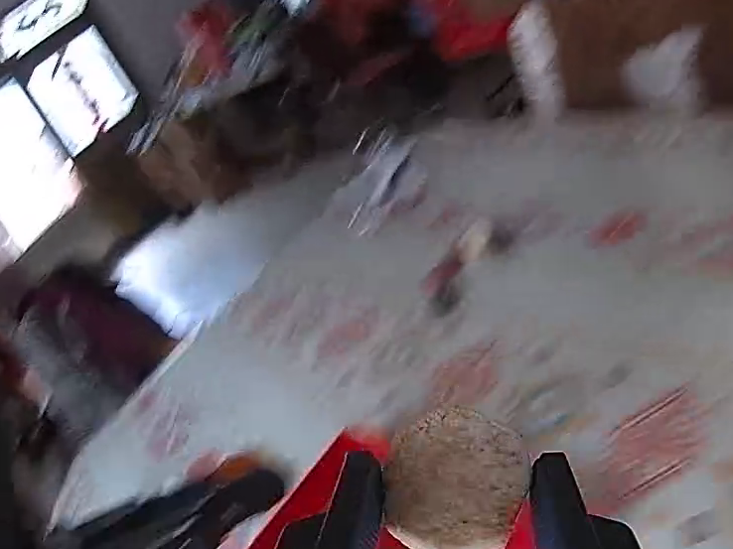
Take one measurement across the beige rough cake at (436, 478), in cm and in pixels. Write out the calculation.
Real size ~ 2.8 cm
Endpoints: (388, 458), (517, 513)
Apparent size = sqrt((517 - 388)**2 + (513 - 458)**2) = 140 px
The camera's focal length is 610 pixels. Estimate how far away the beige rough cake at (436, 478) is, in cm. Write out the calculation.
Distance = focal length * real size / apparent size = 610 * 2.8 / 140 = 12.2 cm
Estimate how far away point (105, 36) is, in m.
4.380
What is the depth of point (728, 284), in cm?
44.8
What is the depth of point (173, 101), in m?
4.427
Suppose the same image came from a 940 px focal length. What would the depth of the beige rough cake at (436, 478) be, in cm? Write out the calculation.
Distance = focal length * real size / apparent size = 940 * 2.8 / 140 = 18.8 cm
